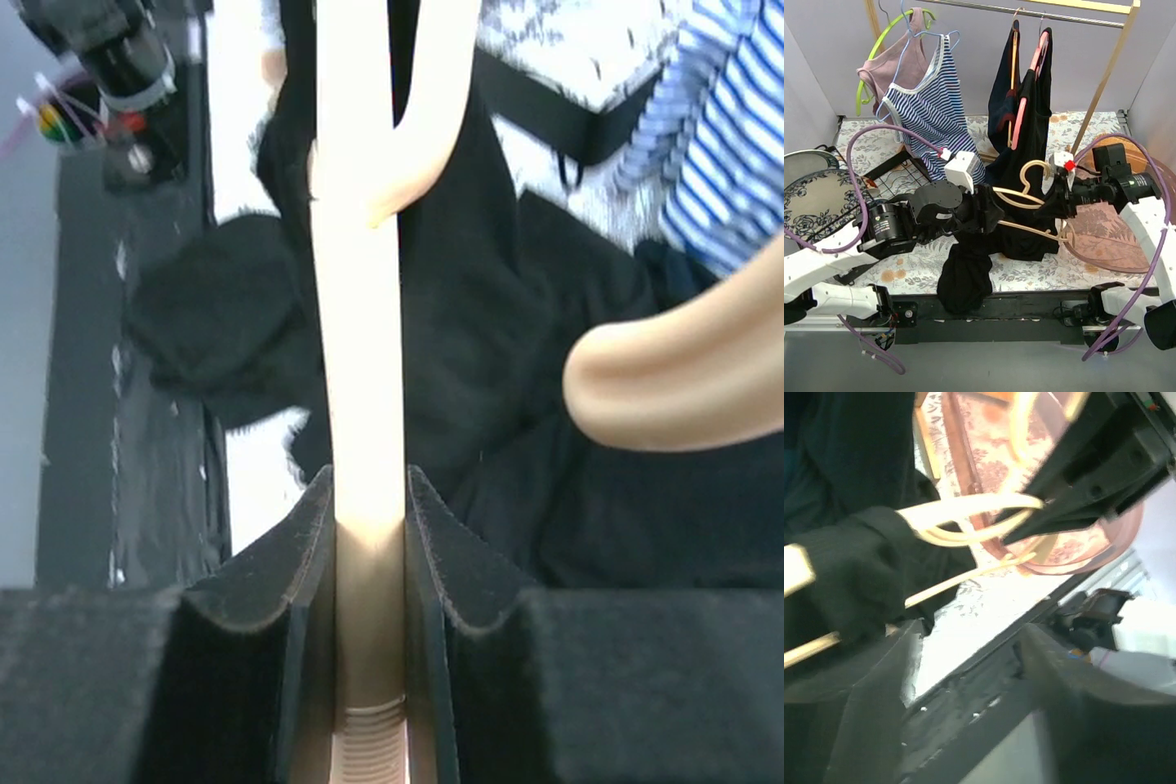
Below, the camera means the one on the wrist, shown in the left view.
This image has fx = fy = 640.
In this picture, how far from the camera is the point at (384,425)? Approx. 105 millimetres
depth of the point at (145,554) Approx. 404 millimetres
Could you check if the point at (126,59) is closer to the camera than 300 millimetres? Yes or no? No
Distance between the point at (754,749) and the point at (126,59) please Approx. 558 millimetres
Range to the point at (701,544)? Approx. 241 millimetres
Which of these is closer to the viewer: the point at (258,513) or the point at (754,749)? The point at (754,749)
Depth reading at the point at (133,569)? Approx. 402 millimetres
